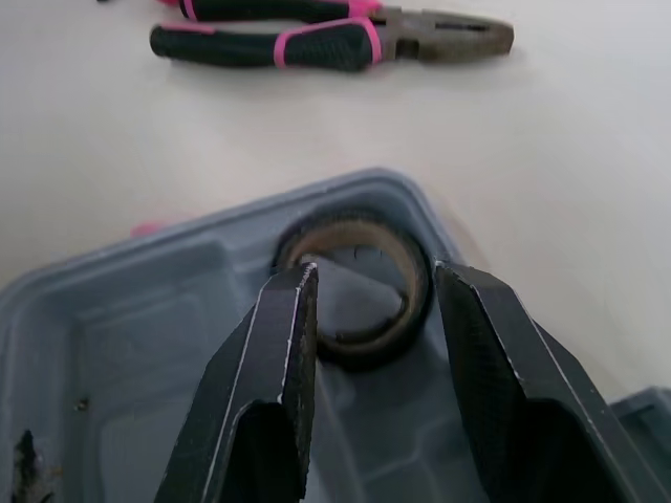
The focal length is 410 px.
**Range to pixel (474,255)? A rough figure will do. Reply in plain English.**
It's 5 in away.

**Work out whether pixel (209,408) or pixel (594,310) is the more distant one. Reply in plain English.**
Farther: pixel (594,310)

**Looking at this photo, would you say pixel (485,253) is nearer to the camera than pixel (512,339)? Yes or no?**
no

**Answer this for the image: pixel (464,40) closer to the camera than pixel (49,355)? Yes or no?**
no

